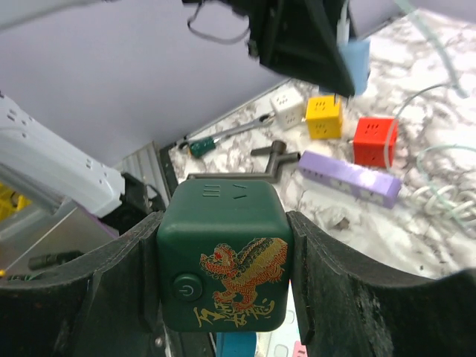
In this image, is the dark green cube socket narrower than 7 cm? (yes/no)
Yes.
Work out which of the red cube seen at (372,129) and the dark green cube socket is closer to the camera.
The dark green cube socket.
